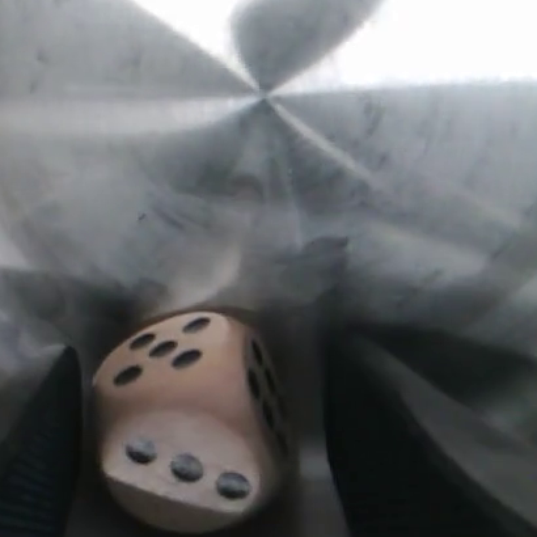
the die width, estimated ... 3.4 centimeters
measured depth of the die ... 10.2 centimeters
